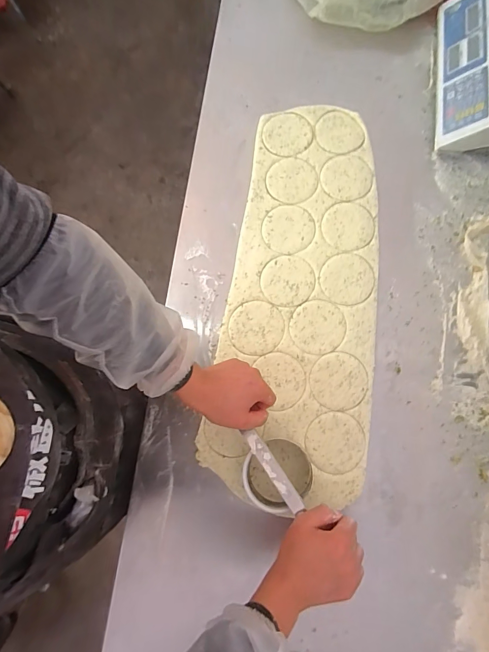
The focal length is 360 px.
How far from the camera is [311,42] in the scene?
78.9 cm

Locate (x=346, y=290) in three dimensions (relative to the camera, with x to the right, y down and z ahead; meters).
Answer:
(0.186, -0.062, 0.627)

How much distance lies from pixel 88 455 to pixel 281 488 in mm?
258

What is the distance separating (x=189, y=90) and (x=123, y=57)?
0.43m

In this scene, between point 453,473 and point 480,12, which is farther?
point 480,12

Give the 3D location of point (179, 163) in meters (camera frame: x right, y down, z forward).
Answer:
(-0.281, -0.749, 1.738)

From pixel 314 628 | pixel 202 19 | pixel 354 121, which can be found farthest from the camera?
pixel 202 19

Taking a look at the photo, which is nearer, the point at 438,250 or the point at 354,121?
the point at 438,250

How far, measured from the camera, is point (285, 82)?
30.17 inches

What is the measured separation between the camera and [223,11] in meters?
0.91

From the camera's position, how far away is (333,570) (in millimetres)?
431

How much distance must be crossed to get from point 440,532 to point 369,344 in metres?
0.32

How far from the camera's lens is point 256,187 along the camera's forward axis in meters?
0.70

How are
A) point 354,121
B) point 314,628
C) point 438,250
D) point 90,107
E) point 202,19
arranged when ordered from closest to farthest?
1. point 314,628
2. point 438,250
3. point 354,121
4. point 202,19
5. point 90,107

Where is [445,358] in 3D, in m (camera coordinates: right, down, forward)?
(0.353, 0.058, 0.587)

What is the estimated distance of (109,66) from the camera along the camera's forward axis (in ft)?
5.98

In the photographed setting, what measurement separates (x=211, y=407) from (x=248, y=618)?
239 mm

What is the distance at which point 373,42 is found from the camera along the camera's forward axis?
0.77m

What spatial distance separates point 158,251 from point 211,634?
4.838 feet

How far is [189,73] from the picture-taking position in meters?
1.63

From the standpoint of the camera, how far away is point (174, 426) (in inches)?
24.82

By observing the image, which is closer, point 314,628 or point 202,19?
point 314,628

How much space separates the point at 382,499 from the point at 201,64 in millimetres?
1785
